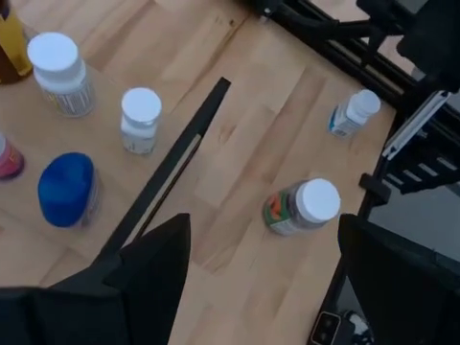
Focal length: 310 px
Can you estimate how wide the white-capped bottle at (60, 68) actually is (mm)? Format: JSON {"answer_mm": 47}
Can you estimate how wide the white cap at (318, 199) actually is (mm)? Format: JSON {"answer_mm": 53}
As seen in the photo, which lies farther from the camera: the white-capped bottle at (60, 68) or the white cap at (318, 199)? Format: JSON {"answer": "white cap"}
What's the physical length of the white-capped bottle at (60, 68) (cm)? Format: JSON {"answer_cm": 9.7}
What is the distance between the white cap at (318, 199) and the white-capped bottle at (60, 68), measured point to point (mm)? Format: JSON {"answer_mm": 299}
